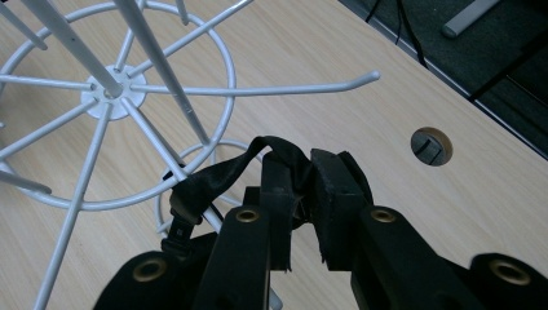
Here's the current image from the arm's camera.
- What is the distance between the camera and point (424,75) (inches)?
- 14.3 in
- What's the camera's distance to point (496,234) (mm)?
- 295 mm
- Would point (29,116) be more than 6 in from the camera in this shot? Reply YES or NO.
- YES
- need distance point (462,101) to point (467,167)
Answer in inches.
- 3.4 in
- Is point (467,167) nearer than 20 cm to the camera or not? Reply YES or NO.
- NO
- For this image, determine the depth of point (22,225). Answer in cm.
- 29.8 cm
